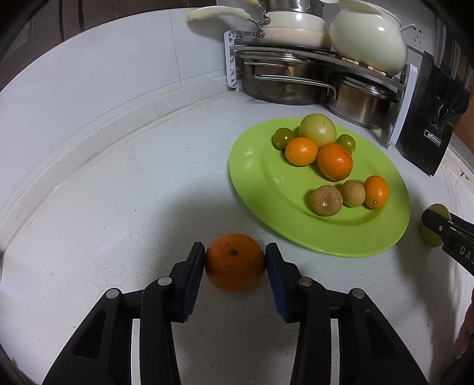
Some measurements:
Operator: Can the hand, opened 2 cm, get around the orange at 234,261?
Robot: no
Operator: Hey, which is nearer the camera, the plate at 296,224 or the counter at 118,177? Answer in a sentence.
Robot: Weighing the plate at 296,224 against the counter at 118,177 for camera distance, the nearer is the plate.
Operator: What's the camera's distance to the rack at 297,51? Answer in a sentence.
Robot: Measured from the camera, the rack at 297,51 is 23.4 cm away.
Operator: Tell me the distance from the viewpoint to the orange at 234,261. Answer in a sentence.
Robot: The distance from the camera to the orange at 234,261 comes out to 9.9 cm.
